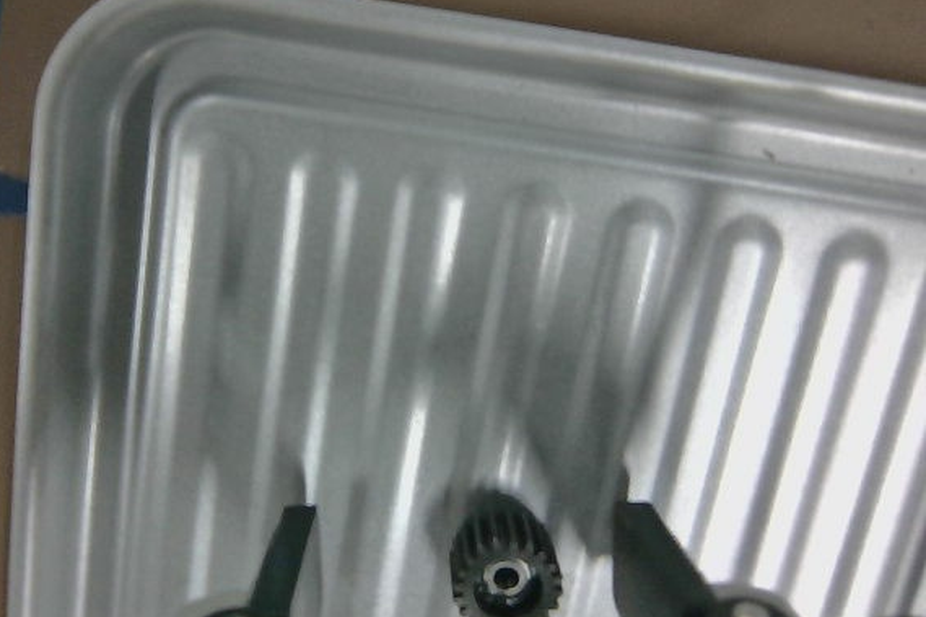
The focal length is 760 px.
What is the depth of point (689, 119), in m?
0.138
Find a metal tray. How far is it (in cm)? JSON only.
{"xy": [375, 261], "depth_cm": 14.6}
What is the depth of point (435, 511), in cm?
15.5
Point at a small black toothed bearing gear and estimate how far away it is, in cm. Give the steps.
Pixel: (505, 568)
Edge pixels: (451, 568), (553, 556)
Span in the image = √((553 - 451)² + (568 - 556)²) = 103 px
Physical span ≈ 2.0 cm
Distance from the camera = focal length × physical span / span in the image = 760 × 2.0 / 103 = 14.8 cm
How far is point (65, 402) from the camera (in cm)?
15.0
